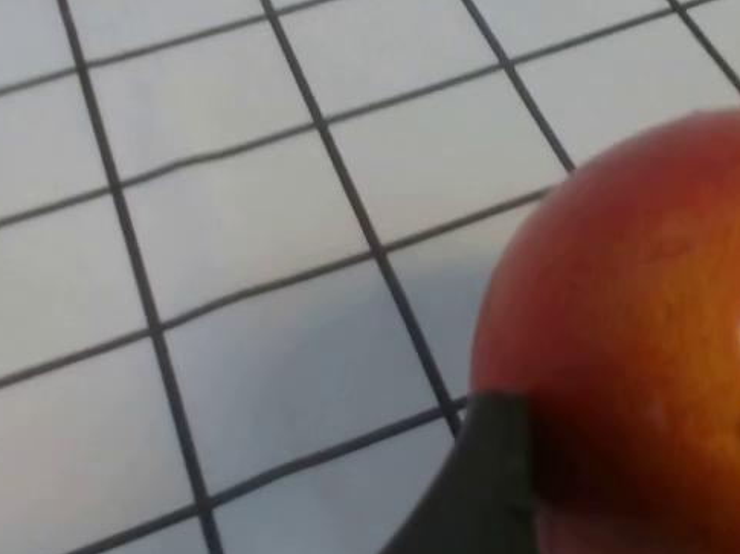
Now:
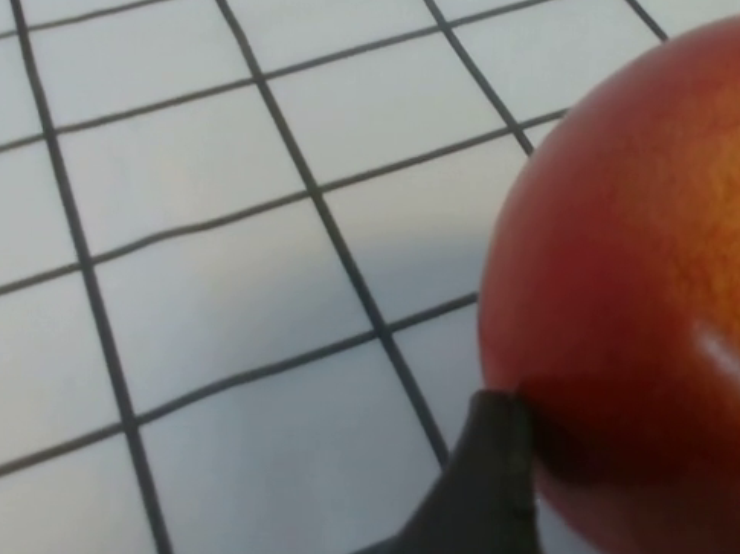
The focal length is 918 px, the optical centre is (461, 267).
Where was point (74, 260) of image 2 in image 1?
[104, 184]
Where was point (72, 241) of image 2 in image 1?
[103, 167]
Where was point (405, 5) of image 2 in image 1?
out of view
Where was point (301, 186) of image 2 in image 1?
[308, 119]
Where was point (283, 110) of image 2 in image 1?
[293, 47]
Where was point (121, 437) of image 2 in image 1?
[148, 340]
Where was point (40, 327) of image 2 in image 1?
[77, 244]
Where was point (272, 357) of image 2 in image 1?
[280, 274]
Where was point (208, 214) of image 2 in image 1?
[224, 143]
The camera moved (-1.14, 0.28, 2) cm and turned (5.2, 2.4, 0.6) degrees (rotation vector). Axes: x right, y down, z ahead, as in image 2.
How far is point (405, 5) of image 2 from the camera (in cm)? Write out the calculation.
Same point in image 1: out of view, so can't triangulate
Estimated depth ≈ 24.5 cm
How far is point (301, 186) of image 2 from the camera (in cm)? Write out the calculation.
Same point in image 1: (308, 119)
Lens distortion: small
Corrected for the turn = (308, 119) rotated by (-5.2, -2.4, -0.6) degrees = (269, 204)
Shift in x = 269 − 301 = -32 px
Pixels from centre = 269 − 461 = -192 px
Depth = (focal length × move right − pixels from centre × move ahead) / shift = (918 × (-1.14) − (-192) × 2) / (-32) = (-1046.52 − (-384)) / (-32) = -662.52 / (-32) = 20.7 cm
